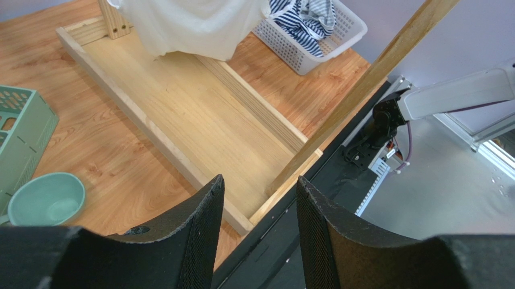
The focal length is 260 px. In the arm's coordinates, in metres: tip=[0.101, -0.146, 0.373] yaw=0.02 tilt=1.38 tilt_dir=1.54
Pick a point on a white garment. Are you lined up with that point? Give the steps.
White garment: at (201, 27)
Going straight down, the gripper lands at: (212, 252)
Gap right in the picture ≈ -0.065 m
Gap up in the picture ≈ 0.349 m
Picture right, in the arm's axes = (cos(yaw), sin(yaw)) = (cos(0.02), sin(0.02)) = (1.000, 0.020)
Picture up, in the arm's axes = (-sin(yaw), cos(yaw)) = (-0.020, 1.000)
Move = gap right × picture right + gap up × picture up = -0.065 × (1.000, 0.020) + 0.349 × (-0.020, 1.000) = (-0.072, 0.348) m
Target = tip + move = (0.101, -0.146) + (-0.072, 0.348) = (0.029, 0.202) m
Length of the move = √((-0.072)² + 0.348²) = 0.355 m
Lined up (within 0.02 m)? 0.355 ≥ 0.02, so no
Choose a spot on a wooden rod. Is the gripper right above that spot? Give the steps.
Wooden rod: at (421, 27)
Going straight down, the gripper lands at: (212, 252)
Gap right in the picture ≈ 0.112 m
Gap up in the picture ≈ 0.116 m
Picture right, in the arm's axes = (cos(yaw), sin(yaw)) = (cos(0.02), sin(0.02)) = (1.000, 0.020)
Picture up, in the arm's axes = (-sin(yaw), cos(yaw)) = (-0.020, 1.000)
Move = gap right × picture right + gap up × picture up = 0.112 × (1.000, 0.020) + 0.116 × (-0.020, 1.000) = (0.110, 0.118) m
Target = tip + move = (0.101, -0.146) + (0.110, 0.118) = (0.211, -0.028) m
Length of the move = √(0.110² + 0.118²) = 0.161 m
Lined up (within 0.02 m)? 0.161 ≥ 0.02, so no
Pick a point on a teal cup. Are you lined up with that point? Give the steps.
Teal cup: at (47, 201)
Going straight down, the gripper lands at: (212, 252)
Gap right in the picture ≈ -0.275 m
Gap up in the picture ≈ 0.067 m
Picture right, in the arm's axes = (cos(yaw), sin(yaw)) = (cos(0.02), sin(0.02)) = (1.000, 0.020)
Picture up, in the arm's axes = (-sin(yaw), cos(yaw)) = (-0.020, 1.000)
Move = gap right × picture right + gap up × picture up = -0.275 × (1.000, 0.020) + 0.067 × (-0.020, 1.000) = (-0.276, 0.062) m
Target = tip + move = (0.101, -0.146) + (-0.276, 0.062) = (-0.175, -0.084) m
Length of the move = √((-0.276)² + 0.062²) = 0.283 m
Lined up (within 0.02 m)? 0.283 ≥ 0.02, so no
